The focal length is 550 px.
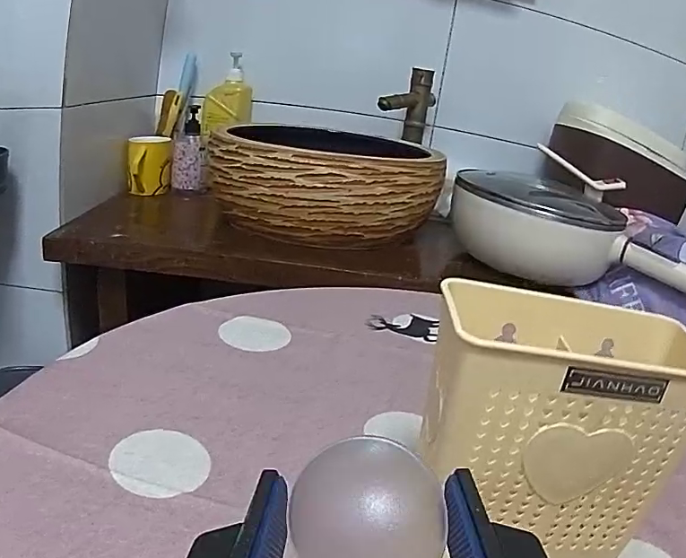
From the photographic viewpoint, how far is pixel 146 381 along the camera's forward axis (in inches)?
16.55

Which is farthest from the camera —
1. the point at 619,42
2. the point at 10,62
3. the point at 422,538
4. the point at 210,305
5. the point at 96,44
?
the point at 619,42

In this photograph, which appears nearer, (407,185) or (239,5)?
(407,185)

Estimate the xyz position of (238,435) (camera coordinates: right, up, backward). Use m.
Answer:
(-0.074, -0.109, -0.375)

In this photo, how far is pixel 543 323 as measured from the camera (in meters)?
0.278

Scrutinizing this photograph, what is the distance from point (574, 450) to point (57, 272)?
81.8cm

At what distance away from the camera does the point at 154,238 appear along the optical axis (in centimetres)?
75.7

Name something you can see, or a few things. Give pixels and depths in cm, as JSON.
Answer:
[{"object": "white pan", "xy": [535, 226], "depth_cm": 72.4}, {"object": "pink dotted table", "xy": [96, 527], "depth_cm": 27.1}, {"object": "pale grey spoon", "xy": [365, 536], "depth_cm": 11.2}, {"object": "woven basin", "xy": [329, 186], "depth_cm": 72.7}, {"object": "cream perforated utensil holder", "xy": [571, 446], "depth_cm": 22.6}]

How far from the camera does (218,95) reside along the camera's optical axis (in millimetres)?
1029

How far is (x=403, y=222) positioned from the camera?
803 mm

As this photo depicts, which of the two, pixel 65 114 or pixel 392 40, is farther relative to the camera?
pixel 392 40

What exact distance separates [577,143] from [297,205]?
1.761 feet

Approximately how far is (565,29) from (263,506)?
1198 millimetres

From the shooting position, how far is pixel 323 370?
1.564ft

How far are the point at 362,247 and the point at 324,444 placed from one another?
0.461 m

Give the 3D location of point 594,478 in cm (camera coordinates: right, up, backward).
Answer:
(12.1, -9.4, -23.3)

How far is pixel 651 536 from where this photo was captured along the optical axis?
30.9 centimetres

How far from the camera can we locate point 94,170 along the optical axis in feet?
2.838
